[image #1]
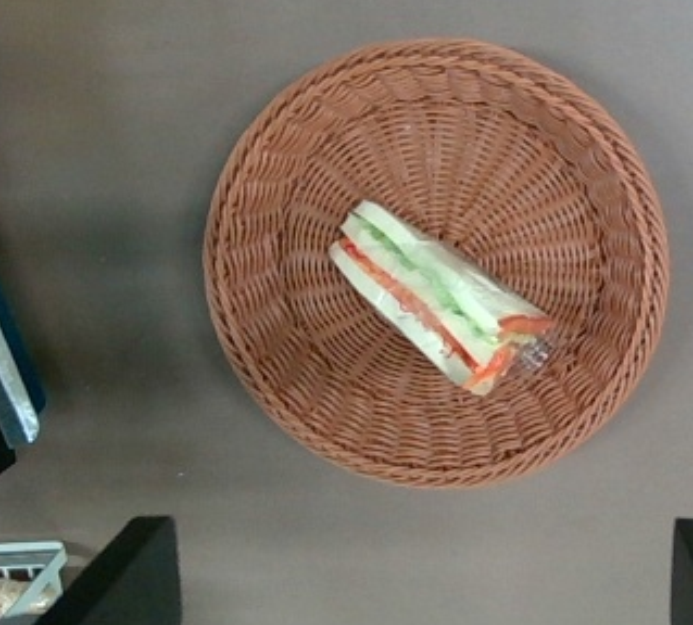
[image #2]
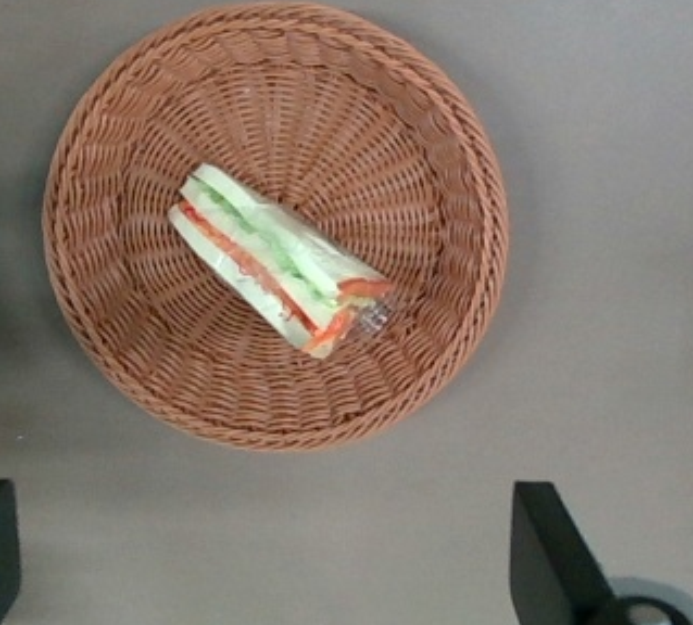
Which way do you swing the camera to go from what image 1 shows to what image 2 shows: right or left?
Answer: right
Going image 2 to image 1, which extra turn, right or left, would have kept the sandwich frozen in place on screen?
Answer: right
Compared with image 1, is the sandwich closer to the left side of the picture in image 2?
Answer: yes
